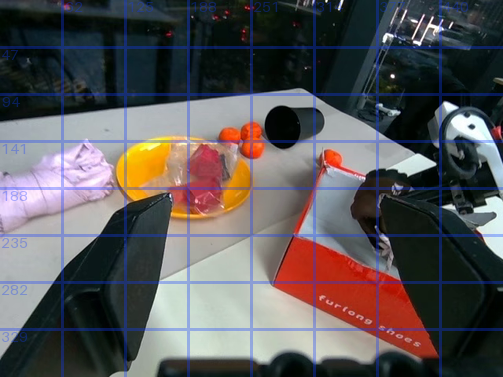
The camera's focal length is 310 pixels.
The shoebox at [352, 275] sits 27.3 cm from the camera.
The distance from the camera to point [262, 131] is 61.1 cm.
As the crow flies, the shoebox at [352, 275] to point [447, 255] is 21.6 cm.
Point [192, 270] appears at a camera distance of 32.0 cm.
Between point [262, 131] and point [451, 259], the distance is 55.8 cm.
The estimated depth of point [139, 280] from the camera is 7.3 cm.
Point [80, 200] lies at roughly 34.5 cm from the camera.
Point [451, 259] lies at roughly 6.9 cm from the camera.
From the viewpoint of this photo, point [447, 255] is 7.0 cm away.
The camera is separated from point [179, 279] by 30.8 cm.
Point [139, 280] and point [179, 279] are 24.9 cm apart.
